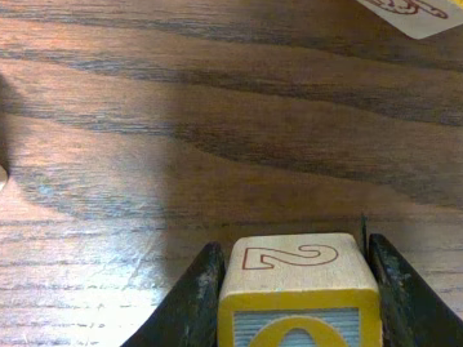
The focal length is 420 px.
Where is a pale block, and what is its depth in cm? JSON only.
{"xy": [298, 296], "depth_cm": 7.4}
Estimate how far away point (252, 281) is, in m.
0.078
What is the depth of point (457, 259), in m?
0.107
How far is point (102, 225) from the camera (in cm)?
10.2
